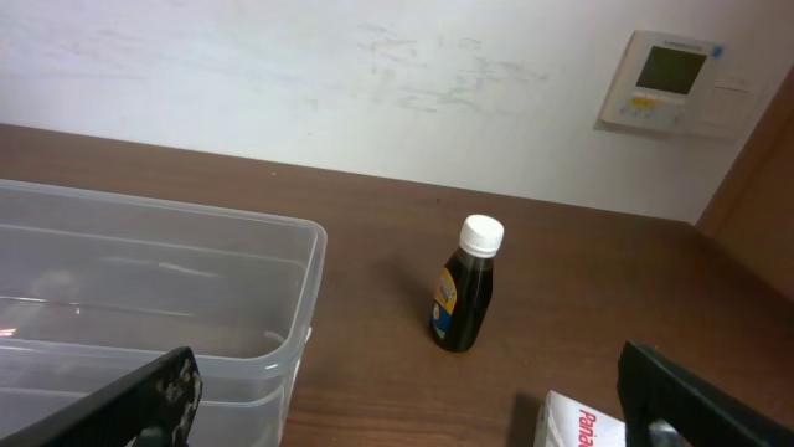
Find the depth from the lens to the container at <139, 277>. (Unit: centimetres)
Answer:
roughly 29.6 cm
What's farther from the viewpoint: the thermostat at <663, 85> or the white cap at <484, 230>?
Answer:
the thermostat
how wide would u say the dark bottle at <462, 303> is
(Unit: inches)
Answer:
roughly 1.6 in
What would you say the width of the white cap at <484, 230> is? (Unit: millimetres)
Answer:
roughly 29 mm
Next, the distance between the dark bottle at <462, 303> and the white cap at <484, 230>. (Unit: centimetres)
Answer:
roughly 6.2 cm
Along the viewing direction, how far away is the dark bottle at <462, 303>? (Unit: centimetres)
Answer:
roughly 31.3 cm
